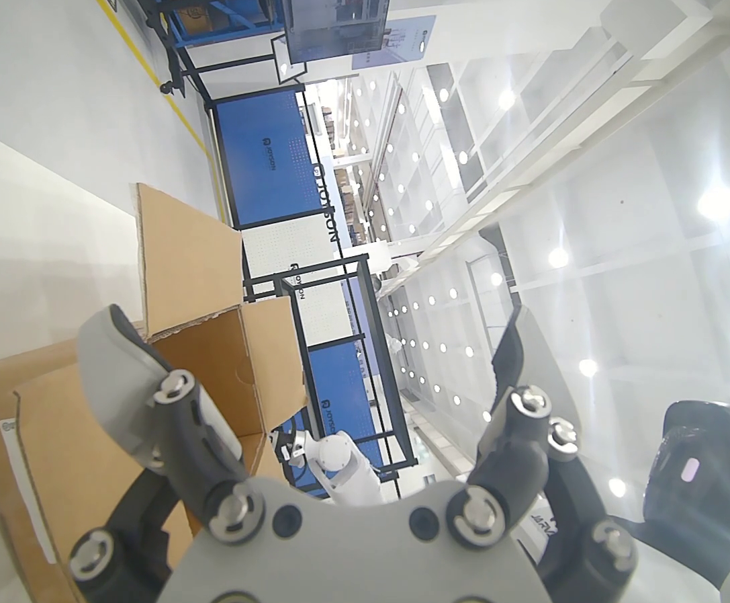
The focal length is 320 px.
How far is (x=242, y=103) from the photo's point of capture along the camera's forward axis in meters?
3.377

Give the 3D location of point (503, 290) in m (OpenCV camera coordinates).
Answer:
(2.348, -0.182, 5.484)

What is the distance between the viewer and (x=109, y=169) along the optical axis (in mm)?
1448

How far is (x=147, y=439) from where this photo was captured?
0.078m

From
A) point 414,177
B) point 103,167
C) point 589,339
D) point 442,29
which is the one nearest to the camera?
point 103,167

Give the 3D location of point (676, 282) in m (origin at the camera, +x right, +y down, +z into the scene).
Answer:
(3.565, -0.213, 3.556)

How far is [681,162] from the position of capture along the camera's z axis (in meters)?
3.557

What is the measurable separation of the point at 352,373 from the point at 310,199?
185.3cm

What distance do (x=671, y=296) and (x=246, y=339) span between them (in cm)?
484.1

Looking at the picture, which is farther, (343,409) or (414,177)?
(414,177)

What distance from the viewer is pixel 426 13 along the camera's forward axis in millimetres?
2916

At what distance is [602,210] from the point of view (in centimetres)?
412.4

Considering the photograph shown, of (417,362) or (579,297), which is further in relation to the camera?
(417,362)

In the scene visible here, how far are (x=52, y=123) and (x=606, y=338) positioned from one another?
17.825 feet

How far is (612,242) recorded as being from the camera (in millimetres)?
4037

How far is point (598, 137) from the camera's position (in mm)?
4020

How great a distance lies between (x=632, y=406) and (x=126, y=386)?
5.255 metres
